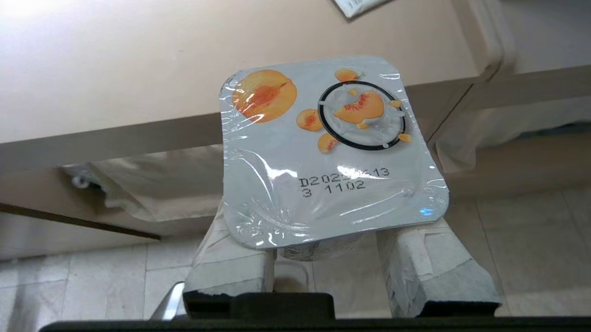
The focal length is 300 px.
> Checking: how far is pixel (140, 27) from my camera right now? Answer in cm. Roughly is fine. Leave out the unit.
38
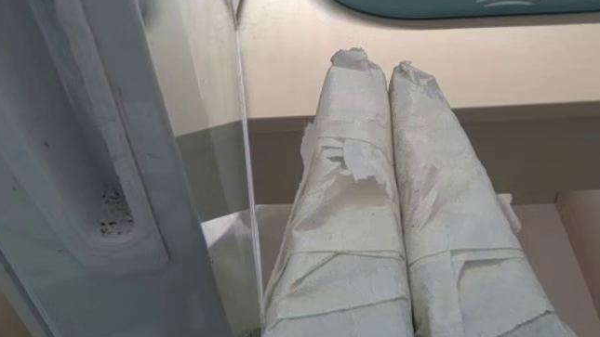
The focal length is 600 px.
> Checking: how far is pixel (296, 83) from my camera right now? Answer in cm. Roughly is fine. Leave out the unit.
49
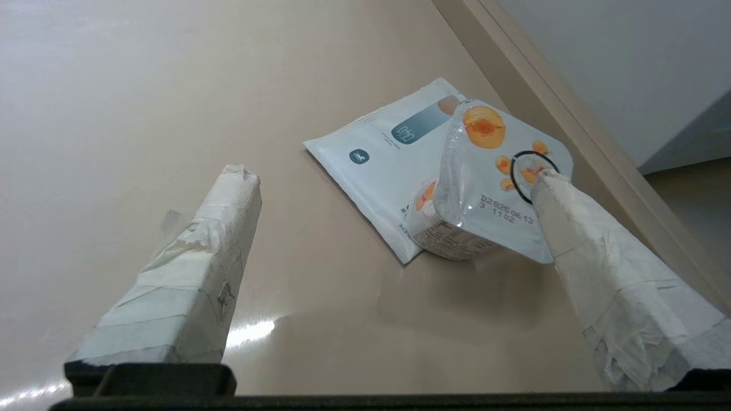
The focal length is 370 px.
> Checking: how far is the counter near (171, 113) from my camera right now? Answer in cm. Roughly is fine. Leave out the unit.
25
